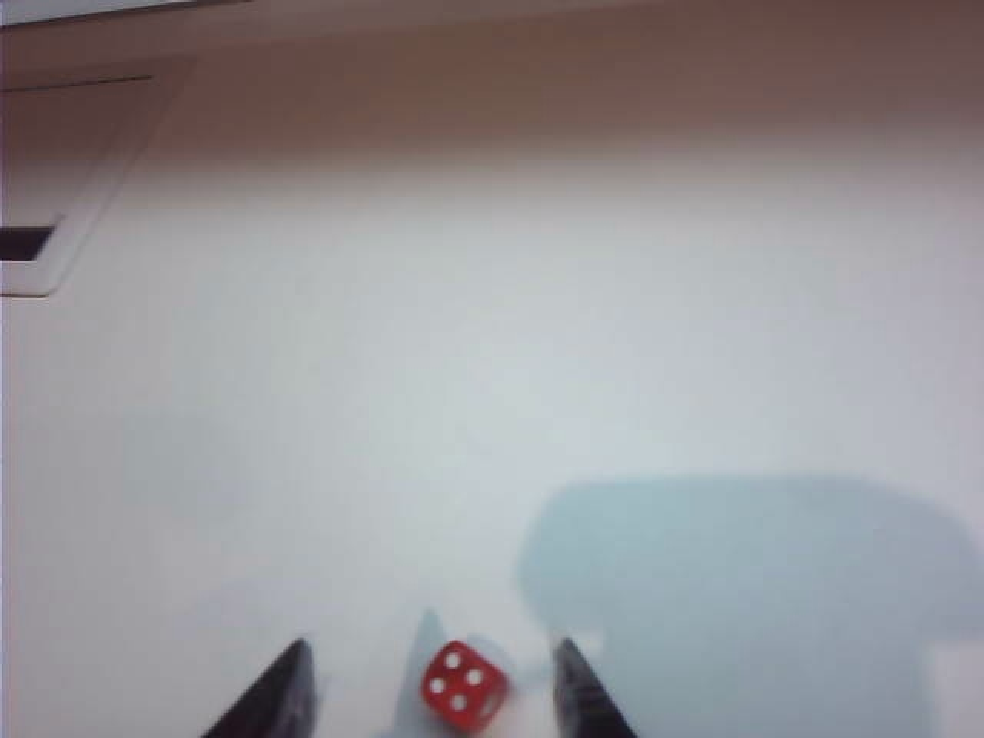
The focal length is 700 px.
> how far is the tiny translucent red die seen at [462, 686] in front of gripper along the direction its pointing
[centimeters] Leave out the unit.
1.5
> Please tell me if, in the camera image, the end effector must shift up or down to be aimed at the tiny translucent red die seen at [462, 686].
down
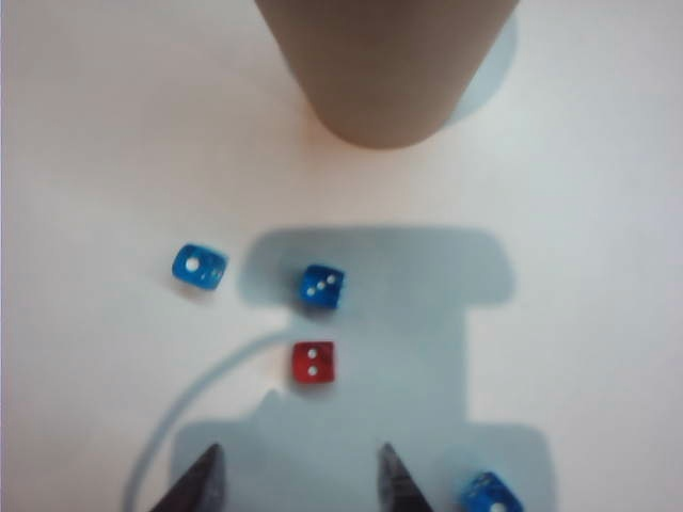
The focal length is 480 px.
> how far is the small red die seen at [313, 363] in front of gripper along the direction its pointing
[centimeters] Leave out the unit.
4.1
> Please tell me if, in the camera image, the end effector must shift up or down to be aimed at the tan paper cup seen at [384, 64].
up
